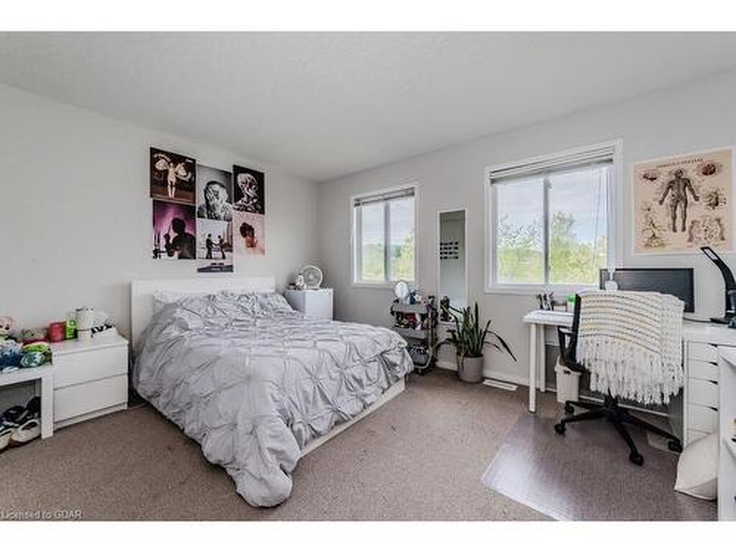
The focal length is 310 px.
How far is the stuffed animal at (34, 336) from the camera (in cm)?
238.0
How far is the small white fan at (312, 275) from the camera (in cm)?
436.3
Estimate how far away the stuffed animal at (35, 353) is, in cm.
215.2
